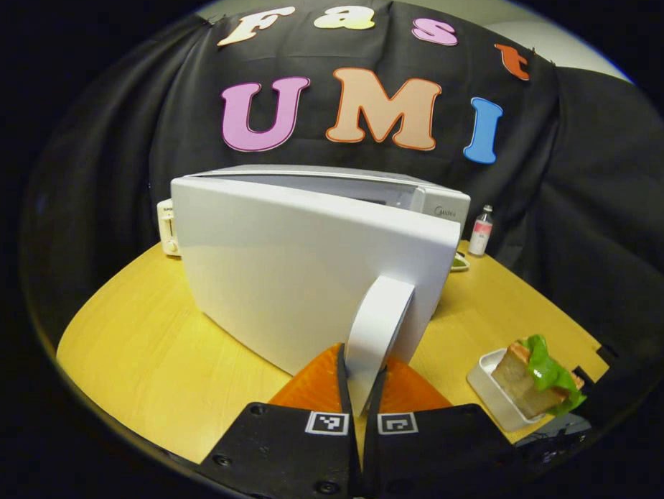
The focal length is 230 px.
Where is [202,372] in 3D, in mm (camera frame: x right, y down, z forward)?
(-175, 176, 223)

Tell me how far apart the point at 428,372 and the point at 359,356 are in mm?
216

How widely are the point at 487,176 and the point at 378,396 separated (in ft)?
2.779

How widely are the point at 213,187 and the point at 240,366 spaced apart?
0.786ft

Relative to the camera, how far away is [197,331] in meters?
0.293

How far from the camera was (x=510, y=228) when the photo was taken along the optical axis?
0.723 meters

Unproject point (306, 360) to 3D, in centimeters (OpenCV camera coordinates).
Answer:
(-2.8, 11.9, 19.4)

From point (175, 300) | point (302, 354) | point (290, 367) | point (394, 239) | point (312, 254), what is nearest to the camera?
point (394, 239)

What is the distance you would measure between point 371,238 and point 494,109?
2.900 ft

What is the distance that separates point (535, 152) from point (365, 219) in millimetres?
985

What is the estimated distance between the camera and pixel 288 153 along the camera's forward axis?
0.635 meters

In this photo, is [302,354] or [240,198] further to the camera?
[302,354]

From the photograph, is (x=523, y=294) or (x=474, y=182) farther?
(x=474, y=182)

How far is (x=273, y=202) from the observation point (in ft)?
0.466

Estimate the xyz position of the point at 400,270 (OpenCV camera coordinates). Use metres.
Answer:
(0.035, 0.012, 0.114)

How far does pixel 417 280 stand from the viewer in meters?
0.111

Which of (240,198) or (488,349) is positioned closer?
(240,198)

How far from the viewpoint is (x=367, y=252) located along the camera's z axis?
120 millimetres

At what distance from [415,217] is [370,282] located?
4.7 centimetres

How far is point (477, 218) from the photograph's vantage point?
22.99 inches

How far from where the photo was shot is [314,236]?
13.4 centimetres

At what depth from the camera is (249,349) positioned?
27.4cm

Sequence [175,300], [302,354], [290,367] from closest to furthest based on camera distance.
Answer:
[302,354] < [290,367] < [175,300]
